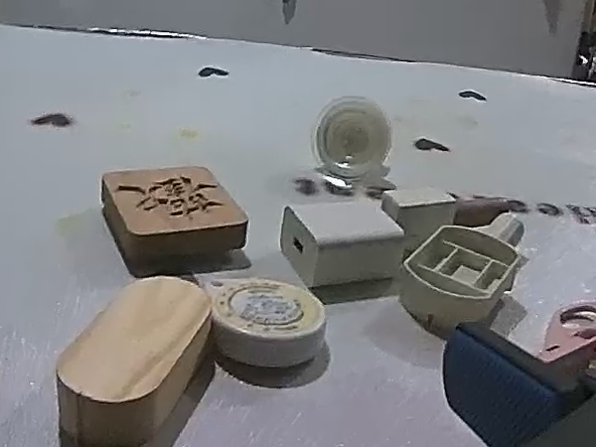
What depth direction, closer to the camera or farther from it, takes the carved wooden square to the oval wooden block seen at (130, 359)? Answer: Closer
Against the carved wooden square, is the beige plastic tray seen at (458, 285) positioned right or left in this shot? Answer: Right
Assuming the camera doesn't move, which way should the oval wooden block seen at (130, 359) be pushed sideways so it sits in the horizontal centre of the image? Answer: Right
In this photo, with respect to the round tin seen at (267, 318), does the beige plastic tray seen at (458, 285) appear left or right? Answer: Right
